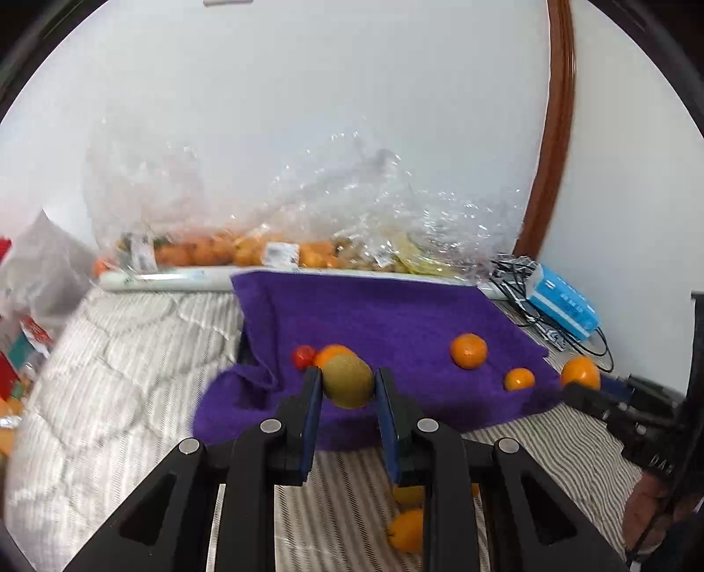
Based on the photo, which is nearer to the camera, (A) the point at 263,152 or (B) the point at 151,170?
(B) the point at 151,170

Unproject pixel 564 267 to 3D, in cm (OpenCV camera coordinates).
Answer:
(56.9, -9.9, 53.6)

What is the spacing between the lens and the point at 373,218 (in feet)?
1.429

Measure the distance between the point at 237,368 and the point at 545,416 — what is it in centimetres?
32.2

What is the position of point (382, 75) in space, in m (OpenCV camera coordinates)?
(0.062, -0.404, 0.343)

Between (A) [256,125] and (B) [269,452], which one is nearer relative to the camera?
(B) [269,452]

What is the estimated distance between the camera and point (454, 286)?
38.2cm

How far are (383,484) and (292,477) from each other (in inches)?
5.37

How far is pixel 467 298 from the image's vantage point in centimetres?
38.0

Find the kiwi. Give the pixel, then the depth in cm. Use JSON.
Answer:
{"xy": [347, 380], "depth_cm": 11.3}

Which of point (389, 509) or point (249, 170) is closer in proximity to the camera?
point (389, 509)

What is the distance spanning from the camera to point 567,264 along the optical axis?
52.6 cm

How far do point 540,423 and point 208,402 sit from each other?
321 millimetres

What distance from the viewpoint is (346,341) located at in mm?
291

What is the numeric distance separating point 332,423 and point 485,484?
12.4 centimetres

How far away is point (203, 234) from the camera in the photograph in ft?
1.266

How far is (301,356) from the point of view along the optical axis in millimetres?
237

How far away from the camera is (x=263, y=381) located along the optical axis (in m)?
0.203
